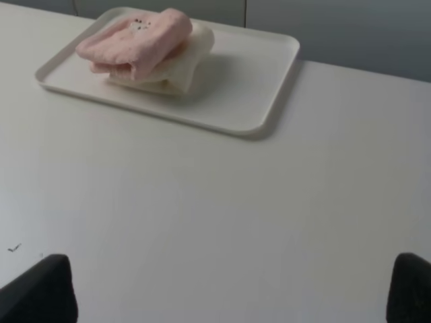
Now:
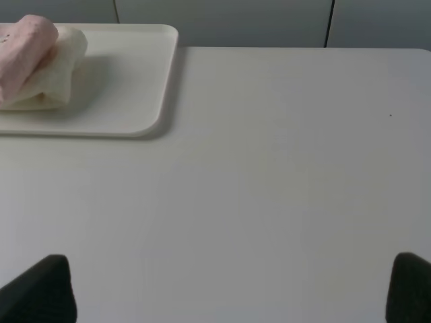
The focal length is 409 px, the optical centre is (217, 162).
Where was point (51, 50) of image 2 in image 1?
[183, 43]
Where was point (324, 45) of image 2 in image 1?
out of view
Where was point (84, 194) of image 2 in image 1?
[184, 176]
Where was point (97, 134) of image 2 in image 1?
[206, 125]
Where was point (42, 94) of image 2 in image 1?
[166, 81]
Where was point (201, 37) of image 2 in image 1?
[321, 52]
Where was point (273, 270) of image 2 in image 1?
[346, 294]
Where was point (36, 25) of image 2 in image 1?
[175, 19]
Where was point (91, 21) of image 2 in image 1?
[220, 21]
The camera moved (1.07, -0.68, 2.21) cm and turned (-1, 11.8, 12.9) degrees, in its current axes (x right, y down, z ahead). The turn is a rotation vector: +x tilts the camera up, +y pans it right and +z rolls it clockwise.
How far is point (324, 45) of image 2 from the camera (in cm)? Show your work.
In image 1: out of view, so can't triangulate
Depth by eye: about 74.9 cm
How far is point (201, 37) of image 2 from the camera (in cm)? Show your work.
In image 1: (321, 52)
Lens distortion: small
With the camera's turn undone = (321, 52) rotated by (1, -11.8, -12.9) degrees = (208, 36)
Disparity in x = 208 - 201 = 7 px, too small to triangulate
Depth by eye: about 75.4 cm
